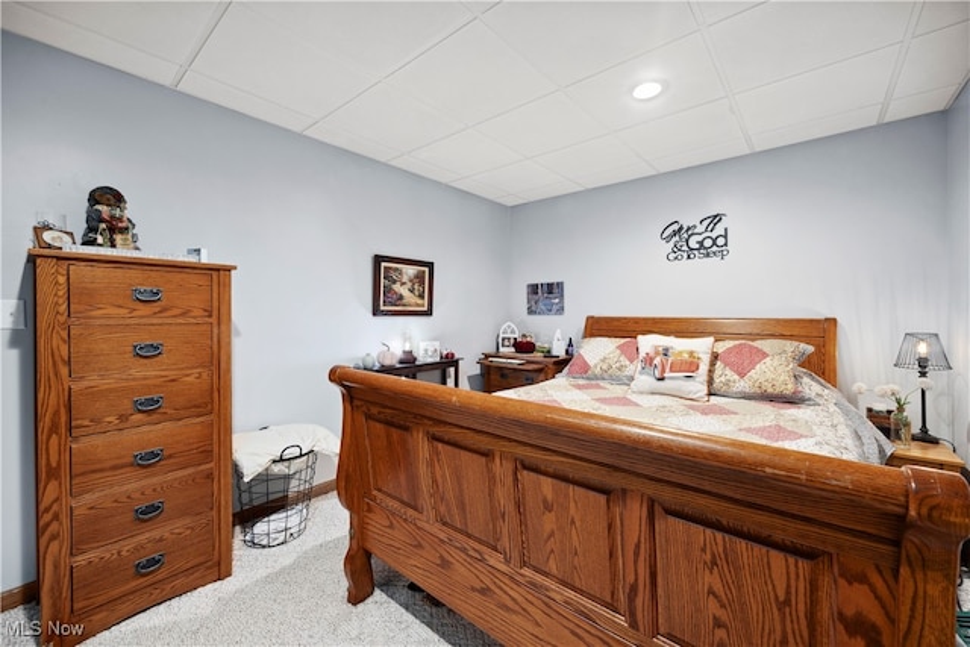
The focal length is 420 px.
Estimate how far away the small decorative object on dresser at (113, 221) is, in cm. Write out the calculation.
Edge pixels: (110, 186), (110, 248)
Real span ≈ 28.4 cm
Span in pixels = 248 - 186 = 62 px
Distance = focal length × real span / span in pixels = 420 × 28.4 / 62 = 192.4 cm
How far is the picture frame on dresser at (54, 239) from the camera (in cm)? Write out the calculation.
Edge pixels: (33, 236), (75, 240)
Real span ≈ 18.0 cm
Span in pixels = √((75 - 33)² + (240 - 236)²) = 42 px
Distance = focal length × real span / span in pixels = 420 × 18.0 / 42 = 180.0 cm
